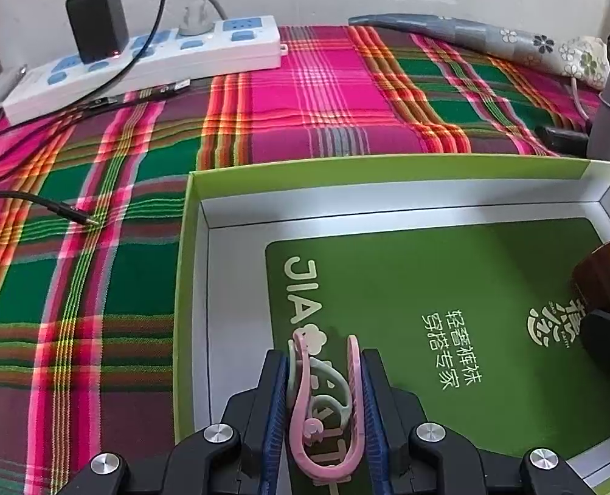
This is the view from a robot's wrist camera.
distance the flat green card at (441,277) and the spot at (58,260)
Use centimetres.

18.3 cm

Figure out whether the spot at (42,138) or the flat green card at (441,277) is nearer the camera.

the flat green card at (441,277)

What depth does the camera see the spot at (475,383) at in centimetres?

12.4 cm

